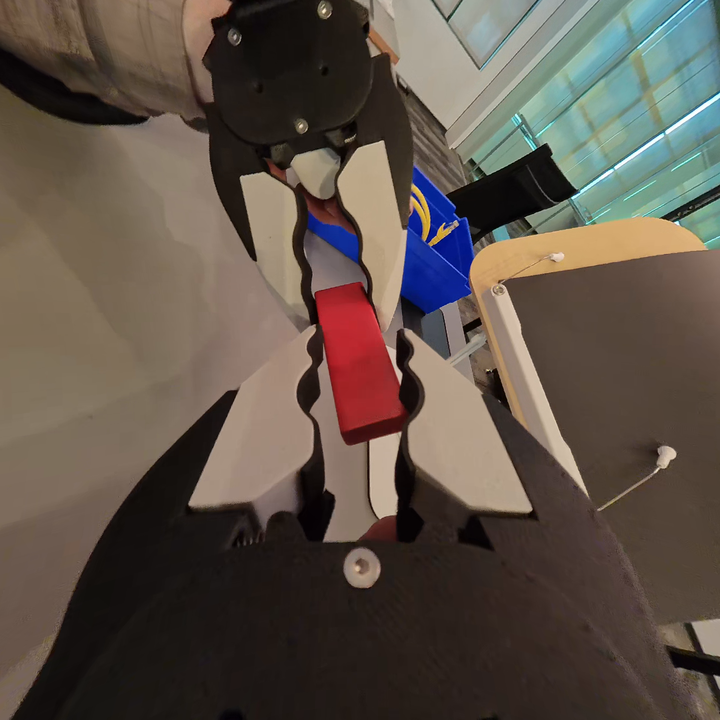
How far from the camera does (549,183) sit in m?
1.076

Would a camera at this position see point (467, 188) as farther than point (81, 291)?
Yes

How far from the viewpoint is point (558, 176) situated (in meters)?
1.058

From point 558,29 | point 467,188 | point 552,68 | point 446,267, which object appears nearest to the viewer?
point 446,267

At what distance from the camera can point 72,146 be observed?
270 mm

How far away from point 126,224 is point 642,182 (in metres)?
7.248

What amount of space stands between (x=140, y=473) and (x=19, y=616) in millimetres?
79

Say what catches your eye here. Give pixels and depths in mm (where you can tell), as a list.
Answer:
- table (584, 241): 326 mm
- bin (432, 269): 459 mm
- cable (424, 210)

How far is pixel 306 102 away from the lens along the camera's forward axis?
0.137m

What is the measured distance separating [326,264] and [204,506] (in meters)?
0.403

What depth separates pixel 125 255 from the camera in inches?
10.27

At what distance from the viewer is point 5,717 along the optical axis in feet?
0.466

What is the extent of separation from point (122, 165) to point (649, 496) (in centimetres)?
53.7

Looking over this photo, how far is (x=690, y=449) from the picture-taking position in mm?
238

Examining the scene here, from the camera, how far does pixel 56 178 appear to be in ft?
0.821

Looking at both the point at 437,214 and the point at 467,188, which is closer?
the point at 437,214

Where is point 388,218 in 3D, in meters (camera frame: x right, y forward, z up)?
(0.014, 0.151, 0.071)

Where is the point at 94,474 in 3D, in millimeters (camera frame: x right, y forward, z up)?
(-171, 194, -74)
